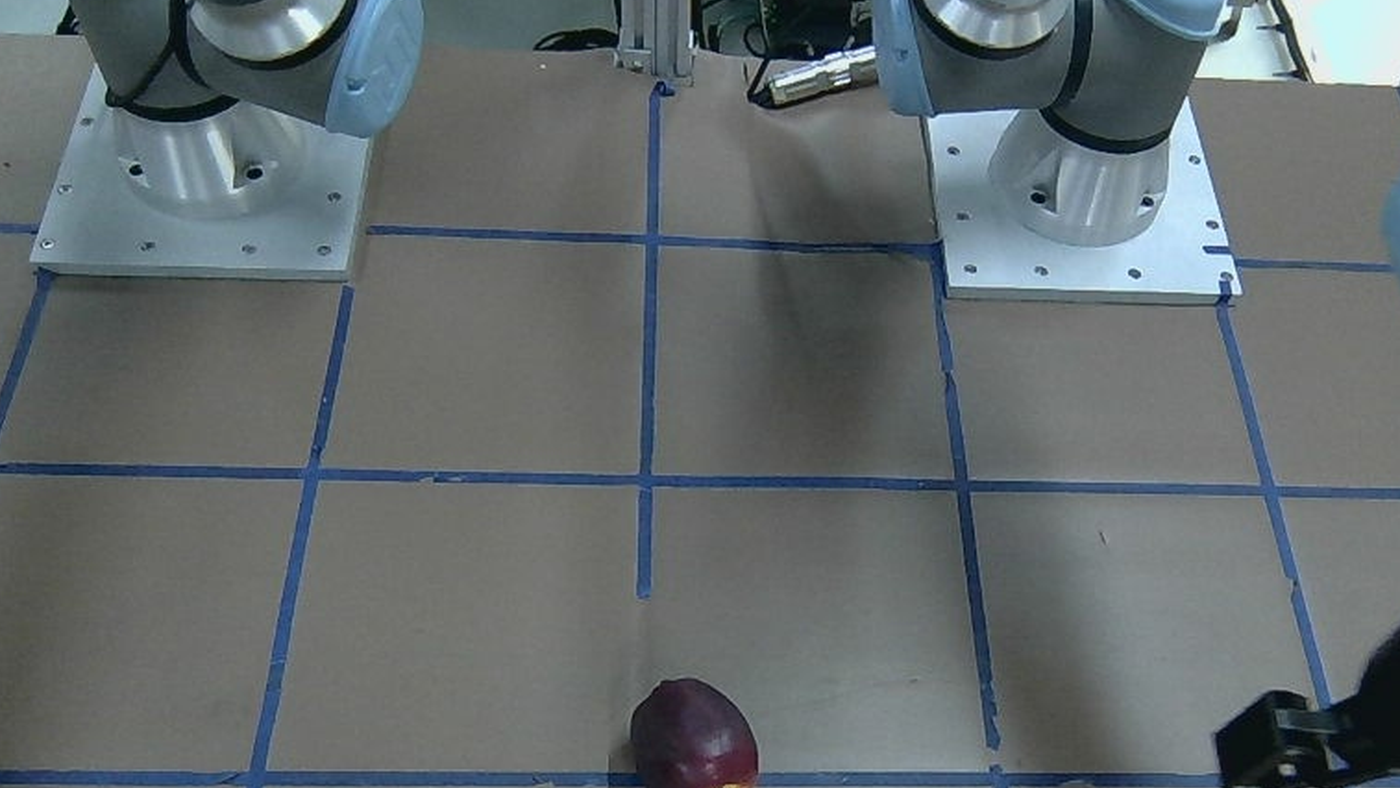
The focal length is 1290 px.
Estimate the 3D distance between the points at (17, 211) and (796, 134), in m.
0.664
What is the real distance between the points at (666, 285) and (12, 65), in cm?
64.1
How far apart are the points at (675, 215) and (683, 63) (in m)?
0.179
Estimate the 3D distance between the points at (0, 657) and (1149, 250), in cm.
93.8
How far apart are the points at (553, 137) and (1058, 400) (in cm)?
50.3
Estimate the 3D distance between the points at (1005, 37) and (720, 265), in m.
0.300
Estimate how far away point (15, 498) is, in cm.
93.9
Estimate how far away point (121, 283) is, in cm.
104.1
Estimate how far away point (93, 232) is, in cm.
104.7
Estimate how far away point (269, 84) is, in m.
0.894
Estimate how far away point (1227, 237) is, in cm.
111.6
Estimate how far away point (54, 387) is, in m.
0.987
